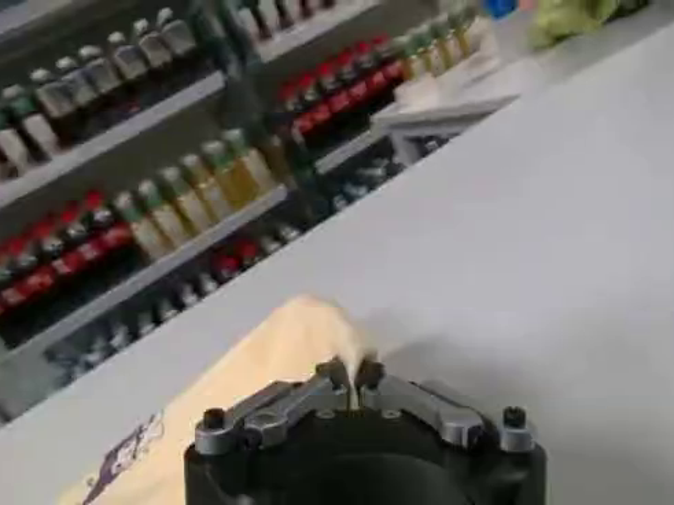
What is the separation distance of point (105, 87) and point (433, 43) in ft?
3.26

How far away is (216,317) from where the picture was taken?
1.634 ft

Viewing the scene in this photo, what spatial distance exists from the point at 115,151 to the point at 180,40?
1.397 feet

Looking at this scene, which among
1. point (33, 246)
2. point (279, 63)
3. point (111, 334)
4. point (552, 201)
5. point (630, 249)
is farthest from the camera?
point (279, 63)

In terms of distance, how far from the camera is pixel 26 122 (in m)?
1.11

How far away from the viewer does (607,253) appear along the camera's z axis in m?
0.29

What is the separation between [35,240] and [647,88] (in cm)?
132.6

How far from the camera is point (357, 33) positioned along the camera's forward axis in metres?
1.68

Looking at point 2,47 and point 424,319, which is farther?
point 2,47

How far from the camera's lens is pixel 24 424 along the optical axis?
0.49 metres

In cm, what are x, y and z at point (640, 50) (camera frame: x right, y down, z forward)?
(41.7, -27.8, 63.6)

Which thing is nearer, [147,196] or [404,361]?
[404,361]

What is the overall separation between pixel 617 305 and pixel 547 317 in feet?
0.12

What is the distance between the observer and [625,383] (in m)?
0.20

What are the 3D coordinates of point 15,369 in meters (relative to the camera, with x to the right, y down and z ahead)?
(-0.873, 0.319, 1.190)

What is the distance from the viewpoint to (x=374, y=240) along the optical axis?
483mm

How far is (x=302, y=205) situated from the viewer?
1335mm

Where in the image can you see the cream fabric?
[258, 364]
